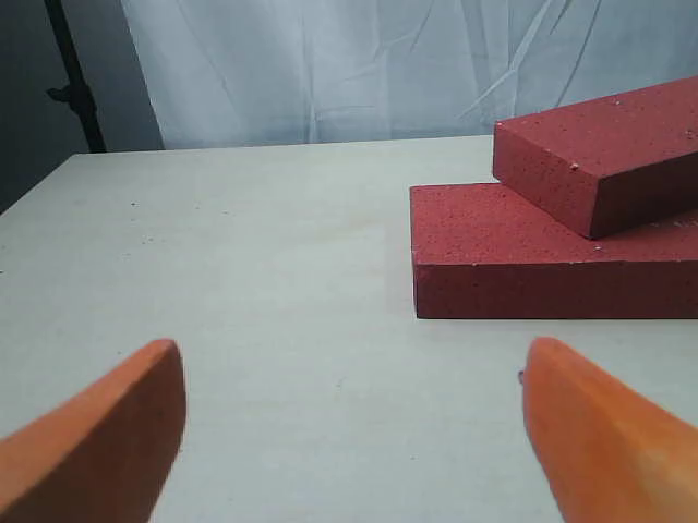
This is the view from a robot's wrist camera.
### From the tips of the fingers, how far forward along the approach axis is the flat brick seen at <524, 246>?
253 mm

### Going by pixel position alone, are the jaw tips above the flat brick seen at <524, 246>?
no

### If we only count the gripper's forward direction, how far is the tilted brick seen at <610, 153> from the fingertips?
273 mm

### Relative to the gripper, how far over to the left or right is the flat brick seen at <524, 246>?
123 mm to the right

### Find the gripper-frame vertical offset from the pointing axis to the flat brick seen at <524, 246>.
68 mm down

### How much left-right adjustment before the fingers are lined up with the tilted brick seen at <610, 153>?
182 mm to the right

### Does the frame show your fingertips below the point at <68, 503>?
no

